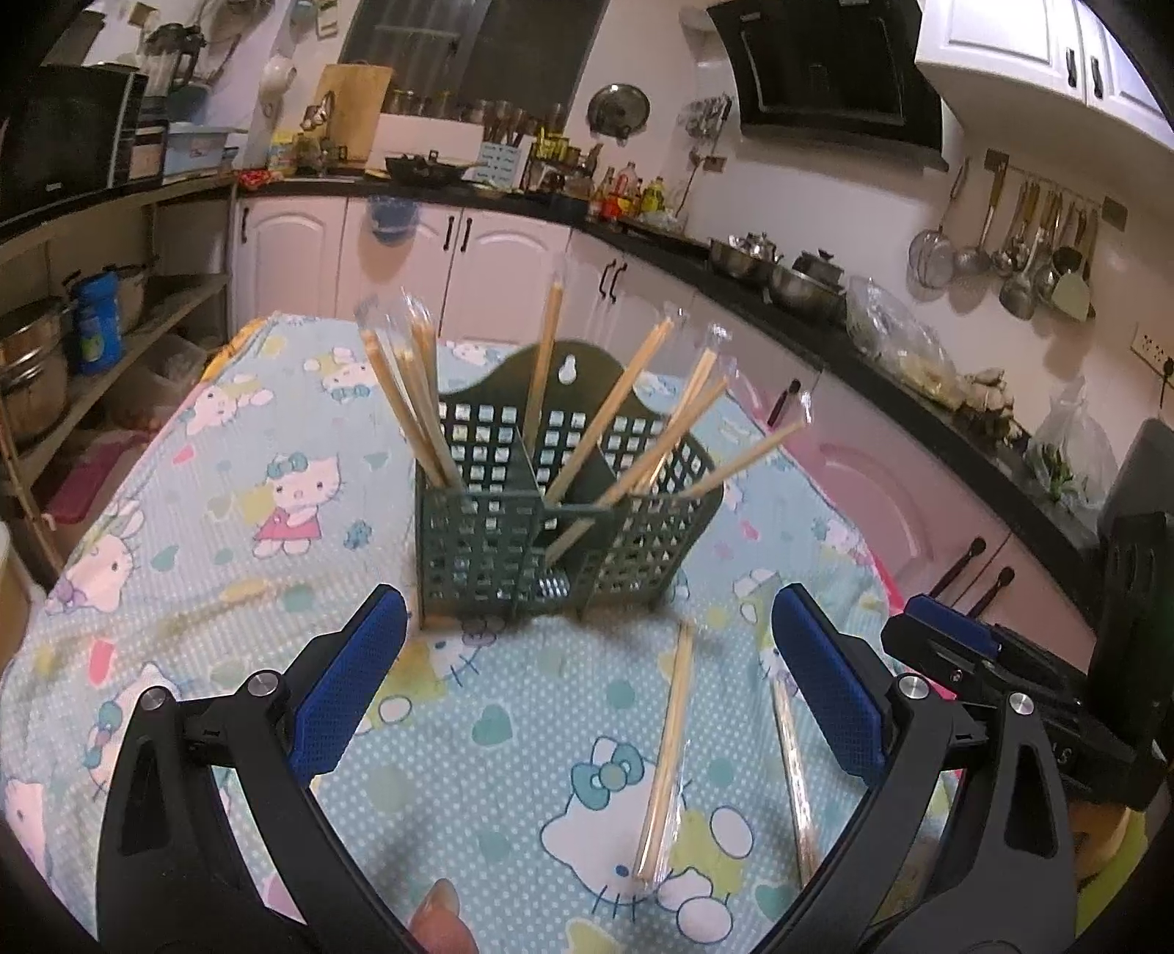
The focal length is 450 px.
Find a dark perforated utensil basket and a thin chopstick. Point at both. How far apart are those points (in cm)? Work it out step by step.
Dark perforated utensil basket: at (483, 538), depth ≈ 23.1 cm
Thin chopstick: at (650, 846), depth ≈ 17.2 cm
Gap in the image plane ≈ 18.2 cm
Depth gap = 23.1 - 17.2 = 5.9 cm
Total distance = √(gap in the image plane² + depth gap²) = √(18.2² + 5.9²) = 19.1 cm
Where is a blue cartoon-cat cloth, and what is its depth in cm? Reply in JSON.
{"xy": [499, 763], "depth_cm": 19.6}
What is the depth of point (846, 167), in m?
1.00
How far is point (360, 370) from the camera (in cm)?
47.5
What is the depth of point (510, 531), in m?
0.23
